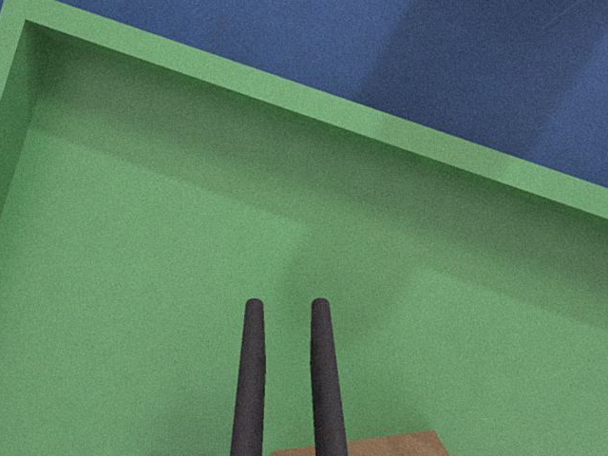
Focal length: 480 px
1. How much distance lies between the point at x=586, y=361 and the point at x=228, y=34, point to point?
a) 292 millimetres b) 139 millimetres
b)
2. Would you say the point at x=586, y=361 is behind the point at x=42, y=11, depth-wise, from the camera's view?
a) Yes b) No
a)
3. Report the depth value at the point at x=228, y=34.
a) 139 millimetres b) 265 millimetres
a)
